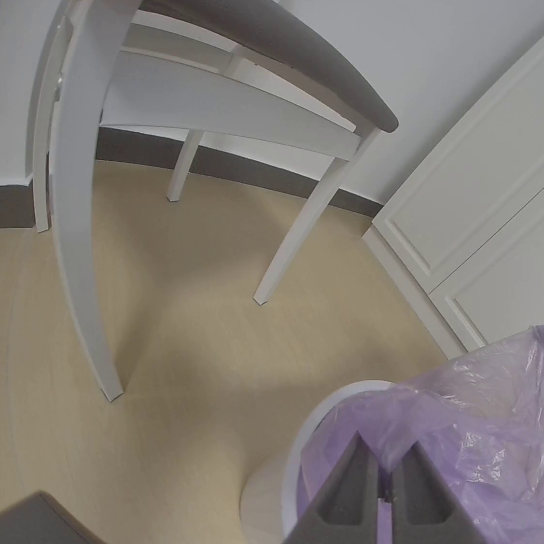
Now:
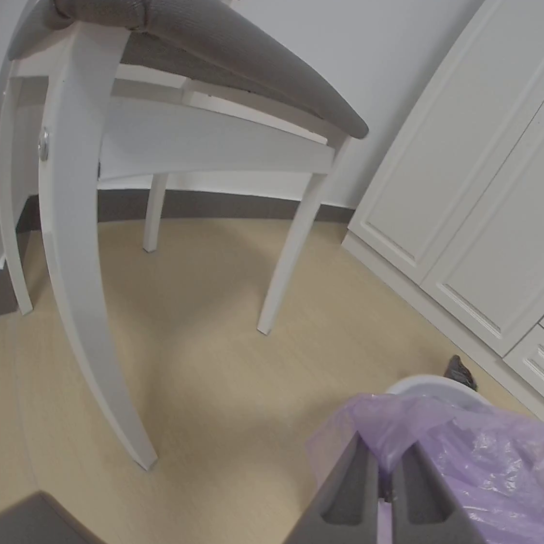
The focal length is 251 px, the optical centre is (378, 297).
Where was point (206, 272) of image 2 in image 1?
[220, 233]
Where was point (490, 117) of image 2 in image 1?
[535, 142]
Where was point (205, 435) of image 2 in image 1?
[175, 384]
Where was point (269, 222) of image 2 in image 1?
[295, 199]
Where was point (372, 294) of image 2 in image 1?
[379, 291]
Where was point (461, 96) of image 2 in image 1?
[511, 115]
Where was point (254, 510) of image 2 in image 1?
[198, 467]
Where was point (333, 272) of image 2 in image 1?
[345, 262]
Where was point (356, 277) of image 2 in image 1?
[367, 271]
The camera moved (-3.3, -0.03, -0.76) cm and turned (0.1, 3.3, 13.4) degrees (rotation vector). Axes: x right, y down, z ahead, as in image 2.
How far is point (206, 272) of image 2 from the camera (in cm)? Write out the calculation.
Match in image 1: (220, 233)
Lens distortion: too large to triangulate
Depth by eye ~ 54.2 cm
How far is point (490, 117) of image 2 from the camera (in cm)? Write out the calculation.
Match in image 1: (535, 142)
Lens distortion: too large to triangulate
Depth by eye ~ 67.7 cm
